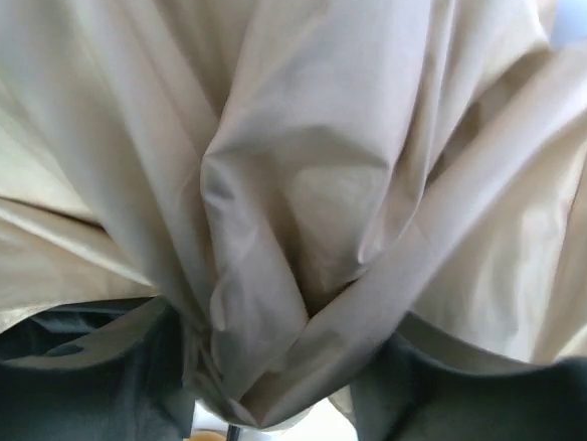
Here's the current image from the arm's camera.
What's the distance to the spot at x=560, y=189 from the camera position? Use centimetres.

It's about 11.8 centimeters away.

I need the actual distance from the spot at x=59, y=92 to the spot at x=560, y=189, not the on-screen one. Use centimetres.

About 13.8 centimeters apart.

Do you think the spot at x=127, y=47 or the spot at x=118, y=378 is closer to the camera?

The spot at x=118, y=378 is in front.

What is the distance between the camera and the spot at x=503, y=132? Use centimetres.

Depth: 10.1 centimeters.

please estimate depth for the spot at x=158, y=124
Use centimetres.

Looks like 8.9 centimeters.

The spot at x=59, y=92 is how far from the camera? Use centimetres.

It's 8.8 centimeters away.

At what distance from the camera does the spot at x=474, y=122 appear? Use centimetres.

Somewhere near 10.6 centimeters.

